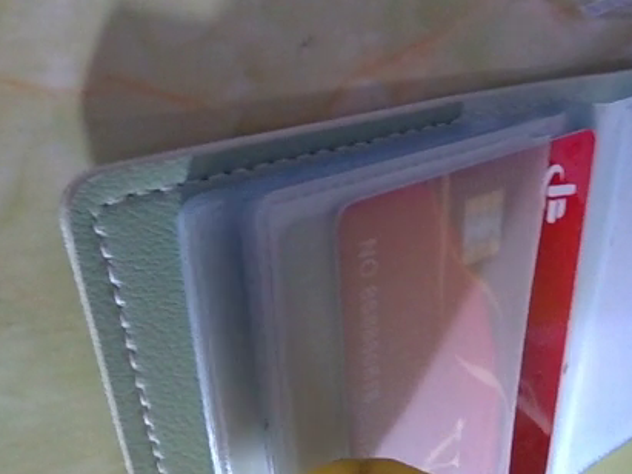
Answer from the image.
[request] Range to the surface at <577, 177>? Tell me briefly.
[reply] Somewhere near 4.0 in.
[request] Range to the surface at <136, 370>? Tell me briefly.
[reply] Somewhere near 3.1 in.
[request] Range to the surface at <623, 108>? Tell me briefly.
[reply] Somewhere near 4.2 in.
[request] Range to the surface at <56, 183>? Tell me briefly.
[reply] Somewhere near 2.7 in.
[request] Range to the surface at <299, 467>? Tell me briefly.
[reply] Somewhere near 3.5 in.
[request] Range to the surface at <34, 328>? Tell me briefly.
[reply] Somewhere near 2.9 in.
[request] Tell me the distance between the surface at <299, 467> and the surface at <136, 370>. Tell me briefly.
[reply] That's roughly 1.1 in.
